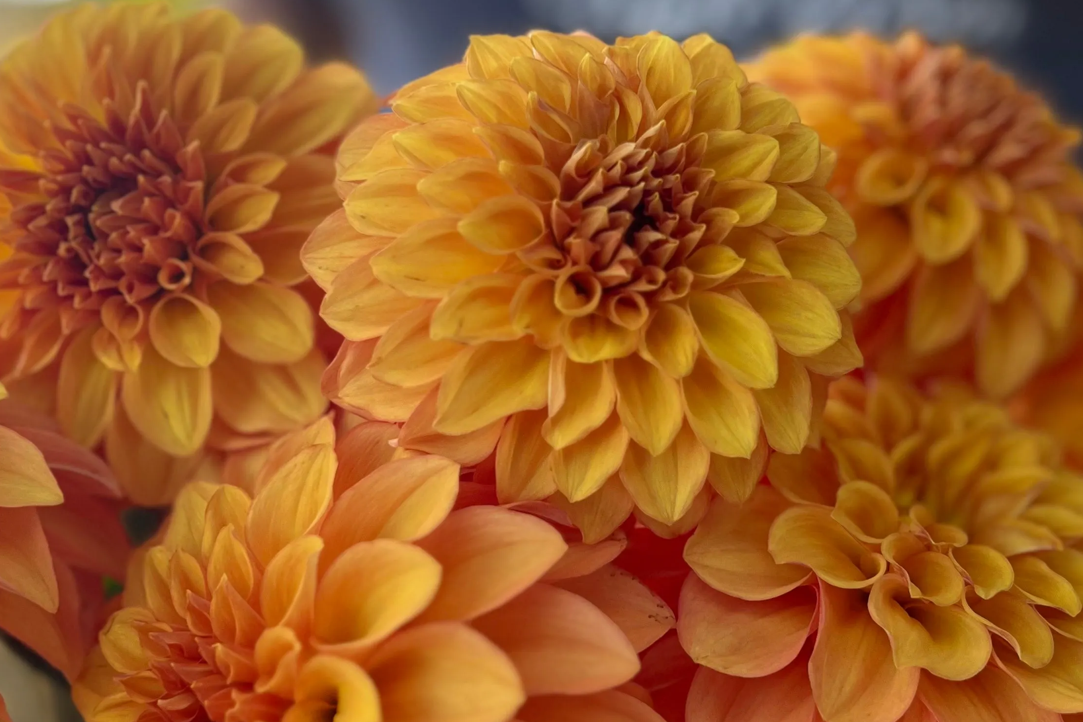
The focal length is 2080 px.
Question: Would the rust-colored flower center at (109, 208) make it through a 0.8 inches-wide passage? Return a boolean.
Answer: false

